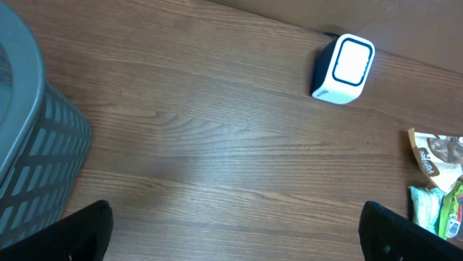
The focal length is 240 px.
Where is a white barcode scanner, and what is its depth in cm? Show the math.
Location: (346, 56)
Edge pixels: (331, 101), (353, 34)
Span in pixels = √((353 - 331)² + (101 - 34)²) = 71 px
Real span ≈ 13.7 cm
Depth = focal length × real span / span in pixels = 240 × 13.7 / 71 = 46.3 cm
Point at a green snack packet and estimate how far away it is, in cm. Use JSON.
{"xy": [451, 210], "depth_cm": 52.3}
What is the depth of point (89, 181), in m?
0.408
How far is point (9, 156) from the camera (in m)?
0.169
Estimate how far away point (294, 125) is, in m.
0.504
